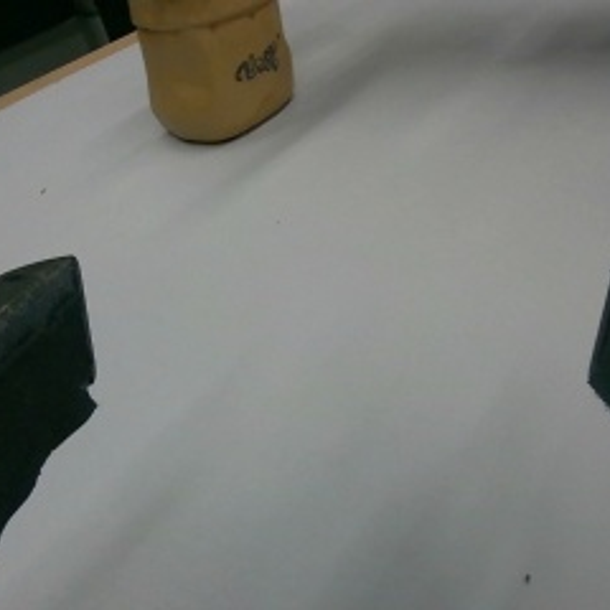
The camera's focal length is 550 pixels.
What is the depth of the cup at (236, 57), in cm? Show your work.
True size ≈ 7.8 cm
Edge pixels: (149, 77), (288, 46)
Apparent size = √((288 - 149)² + (77 - 46)²) = 142 px
Distance = focal length · true size / apparent size = 550 · 7.8 / 142 = 30.2 cm
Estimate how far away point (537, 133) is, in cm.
26.2
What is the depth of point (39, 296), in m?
0.081
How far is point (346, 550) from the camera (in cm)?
13.5
